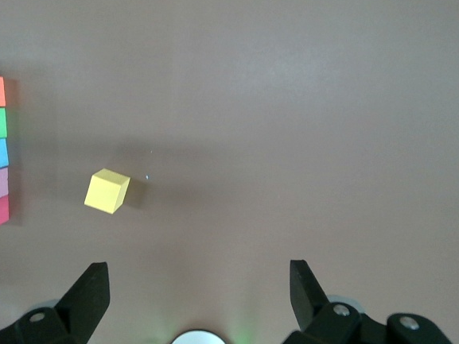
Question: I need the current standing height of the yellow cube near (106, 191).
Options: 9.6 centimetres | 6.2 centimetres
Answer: 6.2 centimetres

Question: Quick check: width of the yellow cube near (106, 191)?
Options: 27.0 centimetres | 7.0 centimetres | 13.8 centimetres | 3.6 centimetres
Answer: 7.0 centimetres

